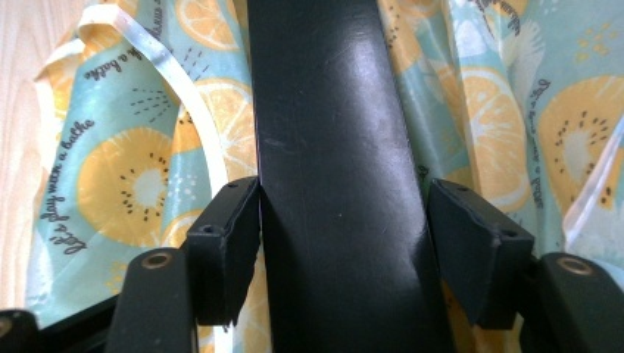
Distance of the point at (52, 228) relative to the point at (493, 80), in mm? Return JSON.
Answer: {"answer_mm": 161}
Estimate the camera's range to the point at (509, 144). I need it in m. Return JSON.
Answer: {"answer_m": 0.111}
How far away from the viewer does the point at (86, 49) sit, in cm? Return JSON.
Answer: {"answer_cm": 12.7}
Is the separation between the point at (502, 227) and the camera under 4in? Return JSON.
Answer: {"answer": true}
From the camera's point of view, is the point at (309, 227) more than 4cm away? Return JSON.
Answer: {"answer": true}
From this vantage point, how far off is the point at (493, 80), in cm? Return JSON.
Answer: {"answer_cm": 11.6}
